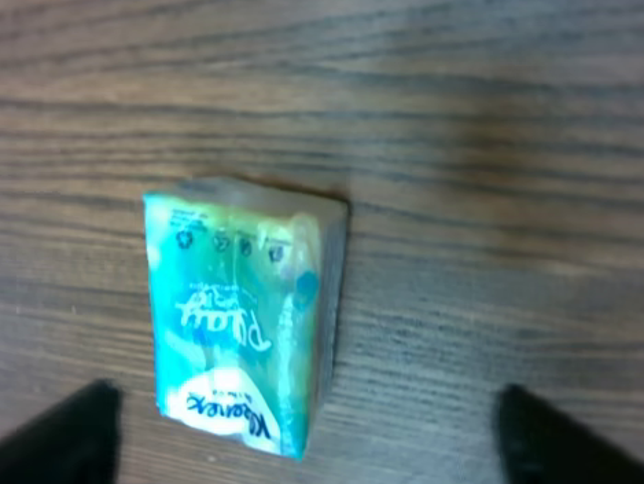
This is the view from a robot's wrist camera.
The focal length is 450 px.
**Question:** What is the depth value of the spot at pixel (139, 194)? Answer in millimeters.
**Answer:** 144

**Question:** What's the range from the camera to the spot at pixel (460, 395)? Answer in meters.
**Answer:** 0.14

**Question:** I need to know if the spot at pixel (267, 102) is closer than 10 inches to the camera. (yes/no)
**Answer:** Yes.

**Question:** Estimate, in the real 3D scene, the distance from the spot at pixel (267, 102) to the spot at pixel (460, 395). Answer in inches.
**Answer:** 4

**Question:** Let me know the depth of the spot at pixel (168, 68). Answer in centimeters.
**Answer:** 13

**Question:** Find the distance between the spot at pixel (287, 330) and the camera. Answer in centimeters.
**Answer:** 11

